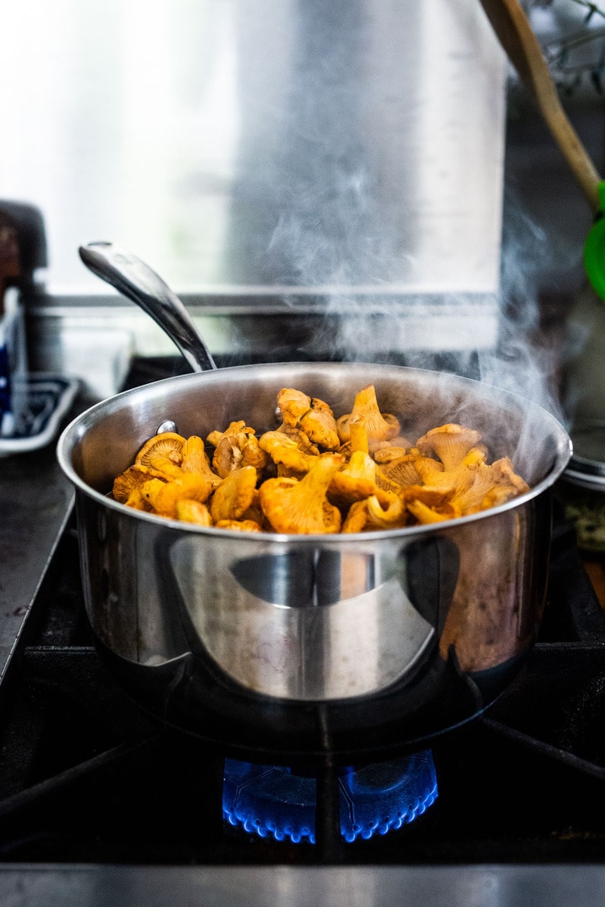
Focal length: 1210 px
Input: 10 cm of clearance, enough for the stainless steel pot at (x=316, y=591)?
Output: Nope.
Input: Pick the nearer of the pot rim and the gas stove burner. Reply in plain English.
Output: the pot rim
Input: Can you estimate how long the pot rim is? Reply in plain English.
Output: Approximately 19.2 cm.
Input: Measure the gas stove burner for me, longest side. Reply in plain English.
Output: Somewhere around 9.3 cm.
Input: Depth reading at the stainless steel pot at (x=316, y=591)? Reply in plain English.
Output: I'd say 43.4 cm.
